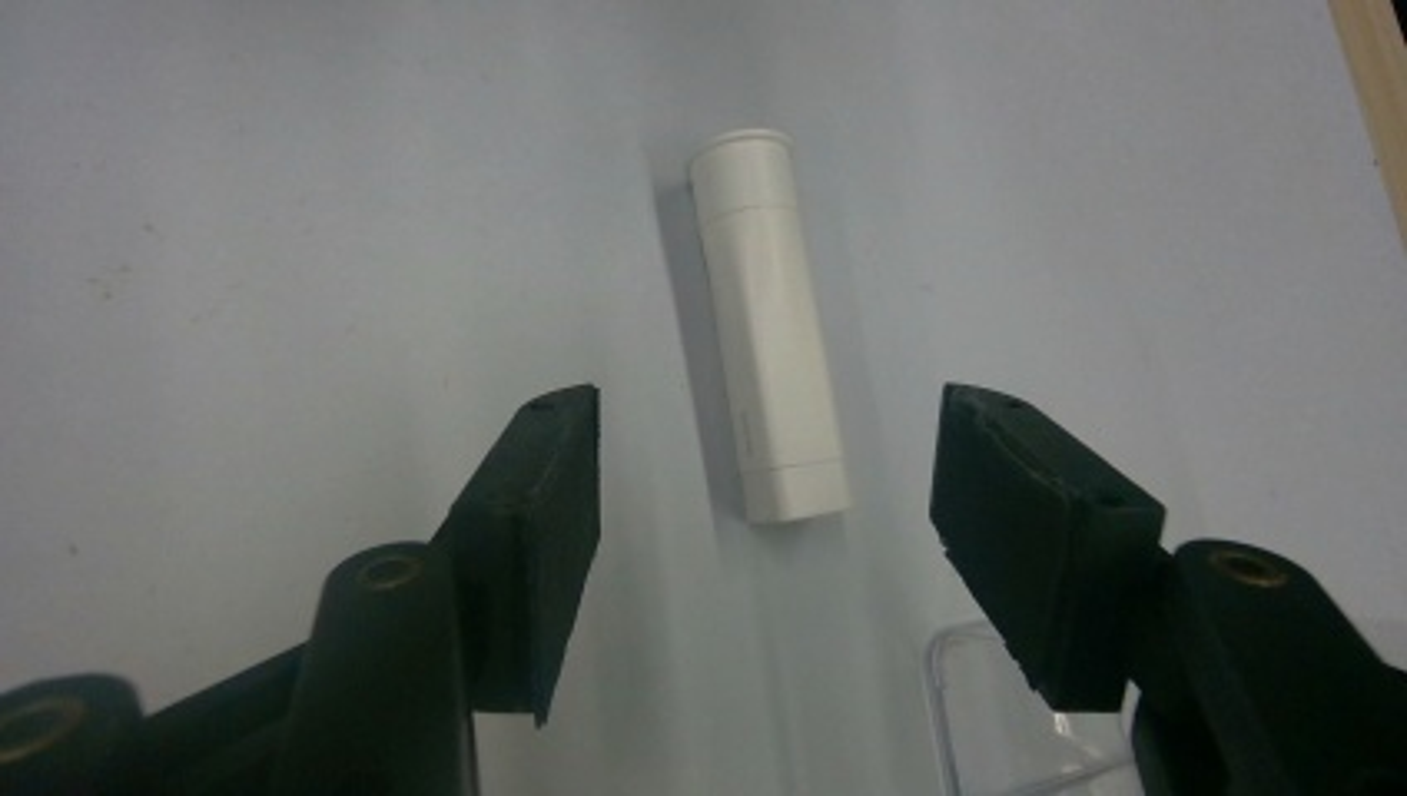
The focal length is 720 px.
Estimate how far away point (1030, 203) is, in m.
0.222
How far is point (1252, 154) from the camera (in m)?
0.262
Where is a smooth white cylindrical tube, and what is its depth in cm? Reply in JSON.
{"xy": [768, 333], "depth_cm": 15.8}
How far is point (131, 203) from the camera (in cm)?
14.3
